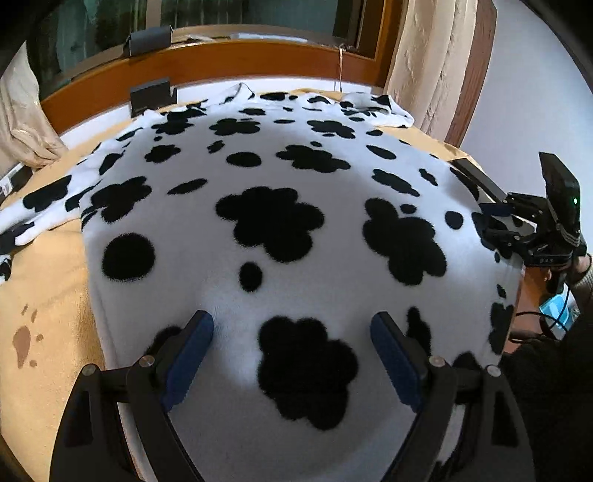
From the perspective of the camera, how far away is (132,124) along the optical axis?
0.950ft

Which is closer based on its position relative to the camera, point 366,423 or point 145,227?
point 366,423

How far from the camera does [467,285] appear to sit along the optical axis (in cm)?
13.2

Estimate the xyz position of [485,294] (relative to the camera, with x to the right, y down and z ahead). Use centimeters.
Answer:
(15.2, 3.4, 12.9)

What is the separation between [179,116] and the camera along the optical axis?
11.81 inches

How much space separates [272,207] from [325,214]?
0.123ft

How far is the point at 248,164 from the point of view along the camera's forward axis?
20.3cm

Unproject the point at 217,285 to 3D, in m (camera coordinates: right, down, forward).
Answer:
(-0.040, 0.018, 0.116)

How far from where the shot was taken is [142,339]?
93mm

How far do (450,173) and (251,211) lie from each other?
0.257 m

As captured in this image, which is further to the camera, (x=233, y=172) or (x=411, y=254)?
(x=233, y=172)

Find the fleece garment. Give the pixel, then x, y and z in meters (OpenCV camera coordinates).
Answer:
[296,178], at (0.004, -0.063, 0.190)

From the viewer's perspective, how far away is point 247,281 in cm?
11.9

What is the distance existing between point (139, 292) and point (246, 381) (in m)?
0.077

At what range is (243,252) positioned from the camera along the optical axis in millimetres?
130

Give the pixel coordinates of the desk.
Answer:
[44,315]

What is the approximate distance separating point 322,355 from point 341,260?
57mm

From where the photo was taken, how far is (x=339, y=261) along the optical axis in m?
0.133

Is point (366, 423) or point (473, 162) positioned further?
point (473, 162)
